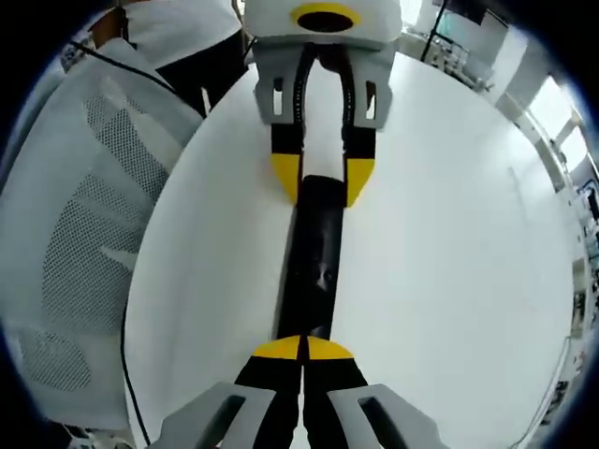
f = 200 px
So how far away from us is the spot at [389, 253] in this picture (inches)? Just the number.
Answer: 6.4
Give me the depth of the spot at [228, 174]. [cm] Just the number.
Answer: 18.6
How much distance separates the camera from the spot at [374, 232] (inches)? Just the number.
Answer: 6.6
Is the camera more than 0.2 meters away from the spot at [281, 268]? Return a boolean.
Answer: False
